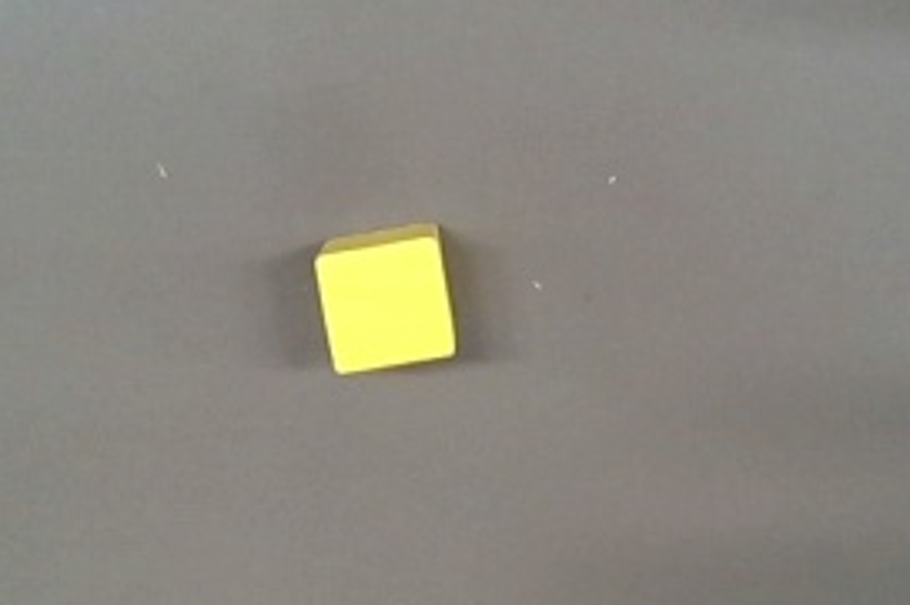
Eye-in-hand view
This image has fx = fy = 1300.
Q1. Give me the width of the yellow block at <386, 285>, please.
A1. Best guess: 0.051 m.

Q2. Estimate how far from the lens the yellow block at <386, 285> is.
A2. That's 0.515 m.

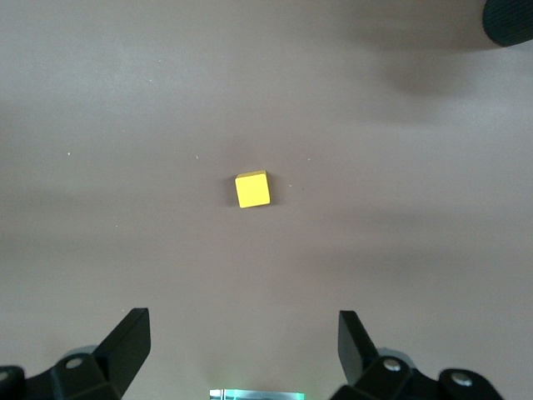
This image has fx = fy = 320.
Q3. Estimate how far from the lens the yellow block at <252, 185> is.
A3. That's 0.515 m.

